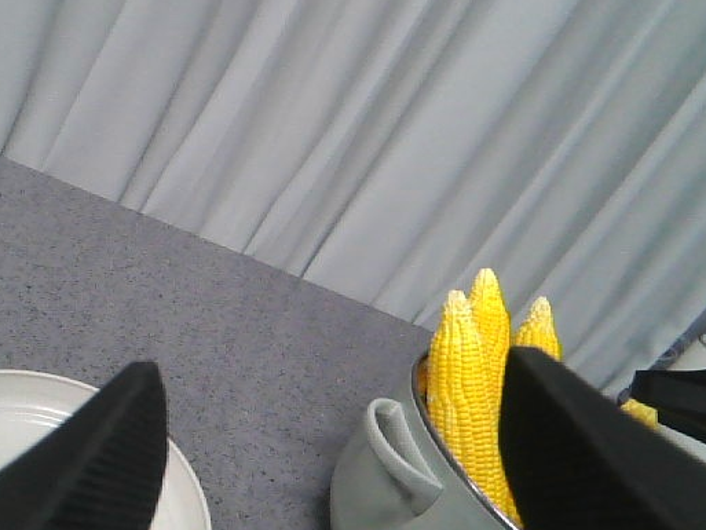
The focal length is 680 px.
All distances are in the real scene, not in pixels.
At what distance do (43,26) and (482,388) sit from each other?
1.814 feet

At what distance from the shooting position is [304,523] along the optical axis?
0.507 metres

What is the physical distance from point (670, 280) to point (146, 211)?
0.728 meters

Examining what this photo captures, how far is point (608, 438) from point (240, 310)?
0.645 metres

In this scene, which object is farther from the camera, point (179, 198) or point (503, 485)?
point (179, 198)

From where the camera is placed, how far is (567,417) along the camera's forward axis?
0.094 meters

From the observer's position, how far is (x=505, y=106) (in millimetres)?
801

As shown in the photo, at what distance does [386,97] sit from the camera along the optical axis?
782 mm

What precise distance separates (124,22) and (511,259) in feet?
1.914

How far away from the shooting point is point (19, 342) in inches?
19.70

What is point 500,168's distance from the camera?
87.0 centimetres

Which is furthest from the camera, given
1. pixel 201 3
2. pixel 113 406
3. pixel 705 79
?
pixel 705 79

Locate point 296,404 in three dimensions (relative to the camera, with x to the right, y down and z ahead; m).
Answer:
(-0.052, 0.127, 0.630)

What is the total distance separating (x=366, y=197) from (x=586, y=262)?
0.355 m

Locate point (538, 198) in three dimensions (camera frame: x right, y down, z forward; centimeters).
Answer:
(23.8, -8.5, 87.7)

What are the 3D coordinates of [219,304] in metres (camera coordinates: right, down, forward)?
(-0.138, 0.041, 0.704)

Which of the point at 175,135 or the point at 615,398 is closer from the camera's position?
the point at 175,135

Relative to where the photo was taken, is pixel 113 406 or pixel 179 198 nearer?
pixel 113 406

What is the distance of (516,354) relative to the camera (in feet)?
0.377

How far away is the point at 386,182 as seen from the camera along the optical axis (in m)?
0.828

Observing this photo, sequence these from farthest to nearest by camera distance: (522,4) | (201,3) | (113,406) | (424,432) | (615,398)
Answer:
1. (615,398)
2. (522,4)
3. (201,3)
4. (424,432)
5. (113,406)

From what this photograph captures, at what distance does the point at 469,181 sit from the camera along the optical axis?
0.871m

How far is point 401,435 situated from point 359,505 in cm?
5.7
